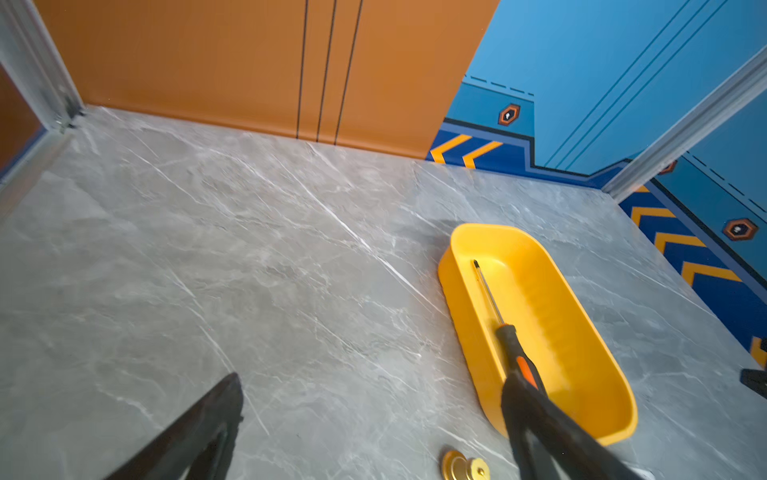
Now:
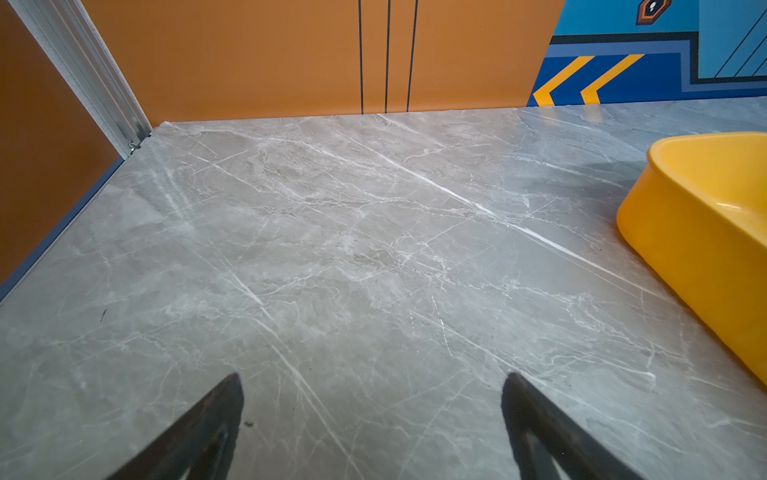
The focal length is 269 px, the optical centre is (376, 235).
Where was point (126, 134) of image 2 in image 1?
[52, 103]
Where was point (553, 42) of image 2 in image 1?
[445, 121]
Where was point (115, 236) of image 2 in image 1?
[61, 225]
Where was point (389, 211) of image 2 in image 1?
[299, 236]
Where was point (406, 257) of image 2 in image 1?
[304, 273]
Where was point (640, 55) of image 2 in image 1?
[500, 143]
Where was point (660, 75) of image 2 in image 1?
[512, 158]
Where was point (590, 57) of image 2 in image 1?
[469, 136]
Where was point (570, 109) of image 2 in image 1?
[450, 170]
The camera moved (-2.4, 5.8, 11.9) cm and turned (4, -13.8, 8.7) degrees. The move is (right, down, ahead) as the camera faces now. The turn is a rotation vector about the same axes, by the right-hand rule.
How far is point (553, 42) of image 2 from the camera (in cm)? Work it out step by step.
In image 1: (445, 121)
Lens distortion: small, but non-square pixels can throw off triangulation
Depth ≈ 39.3 cm
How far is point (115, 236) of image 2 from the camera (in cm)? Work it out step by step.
In image 1: (61, 225)
Lens distortion: small
Without the rotation = (61, 225) rotated by (-4, 13.8, -8.7) degrees = (184, 278)
Disparity in x = 184 - 115 = 69 px
Pixels from centre = 184 - 376 = -192 px
Depth = (focal length × move right - pixels from centre × move ahead) / disparity = (269 × (-2.4) - (-192) × 11.9) / 69 = (-645.6 - (-2284.8)) / 69 = 1639.2 / 69 = 23.8 cm
